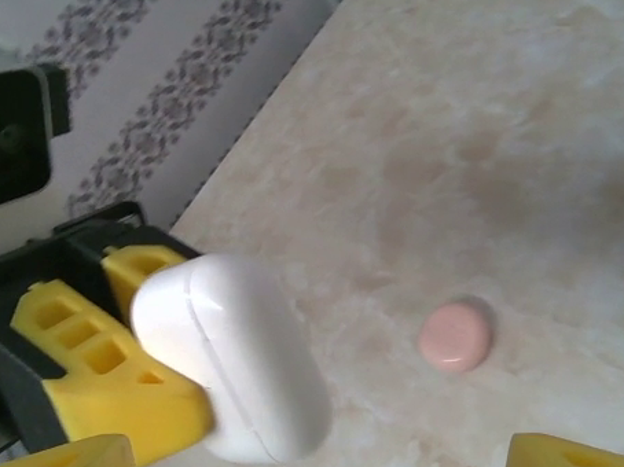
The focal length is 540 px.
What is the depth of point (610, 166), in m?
0.38
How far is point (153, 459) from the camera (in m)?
0.14
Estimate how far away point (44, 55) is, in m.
0.61
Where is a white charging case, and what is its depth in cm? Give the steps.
Position in the image: (212, 316)
Opposite edges: (184, 263), (283, 461)
Apparent size = sqrt((283 - 184)**2 + (461 - 263)**2) = 221 px
Real size ~ 5.5 cm
Depth = focal length * real size / apparent size = 540 * 5.5 / 221 = 13.4 cm
